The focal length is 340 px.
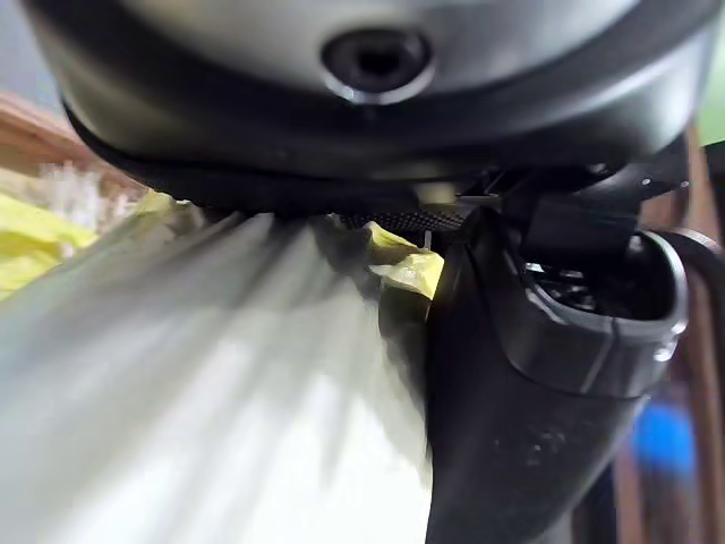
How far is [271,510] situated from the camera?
0.04 meters

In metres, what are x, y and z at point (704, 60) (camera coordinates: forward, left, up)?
(0.036, -0.036, 0.026)

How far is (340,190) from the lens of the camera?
0.199ft

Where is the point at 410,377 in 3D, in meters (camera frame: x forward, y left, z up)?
(0.065, -0.006, -0.016)

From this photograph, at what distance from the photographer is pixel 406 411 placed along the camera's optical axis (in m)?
0.06

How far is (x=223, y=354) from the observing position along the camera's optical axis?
5.4cm

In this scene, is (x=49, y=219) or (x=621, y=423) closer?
(x=621, y=423)

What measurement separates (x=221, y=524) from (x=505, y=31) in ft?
0.21

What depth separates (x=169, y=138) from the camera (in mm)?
50

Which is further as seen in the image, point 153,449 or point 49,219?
point 49,219

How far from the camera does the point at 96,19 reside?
37 millimetres

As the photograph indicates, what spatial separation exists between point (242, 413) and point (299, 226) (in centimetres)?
4.0

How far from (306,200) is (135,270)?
0.04 m

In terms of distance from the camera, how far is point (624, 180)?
4.8 centimetres

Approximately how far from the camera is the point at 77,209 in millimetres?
290

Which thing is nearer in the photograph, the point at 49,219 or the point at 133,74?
the point at 133,74

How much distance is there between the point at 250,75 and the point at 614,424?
0.217ft

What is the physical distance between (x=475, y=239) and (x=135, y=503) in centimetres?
6.1

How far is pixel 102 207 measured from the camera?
31.2 cm

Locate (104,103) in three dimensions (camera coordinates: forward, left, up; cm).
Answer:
(4.6, 3.8, 2.6)
